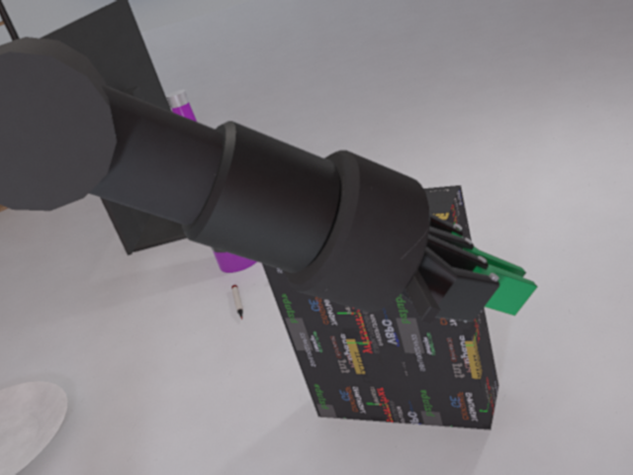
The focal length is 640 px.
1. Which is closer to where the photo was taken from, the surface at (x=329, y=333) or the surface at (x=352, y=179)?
the surface at (x=352, y=179)
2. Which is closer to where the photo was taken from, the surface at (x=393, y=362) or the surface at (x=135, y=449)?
the surface at (x=393, y=362)
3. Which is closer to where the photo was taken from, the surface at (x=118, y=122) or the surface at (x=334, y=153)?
the surface at (x=118, y=122)
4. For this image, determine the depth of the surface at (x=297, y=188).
roughly 271 mm
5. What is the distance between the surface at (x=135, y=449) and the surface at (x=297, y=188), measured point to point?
roughly 582 mm
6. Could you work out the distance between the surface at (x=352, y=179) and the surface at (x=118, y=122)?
roughly 100 mm
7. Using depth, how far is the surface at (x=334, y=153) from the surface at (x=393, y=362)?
roughly 362 mm
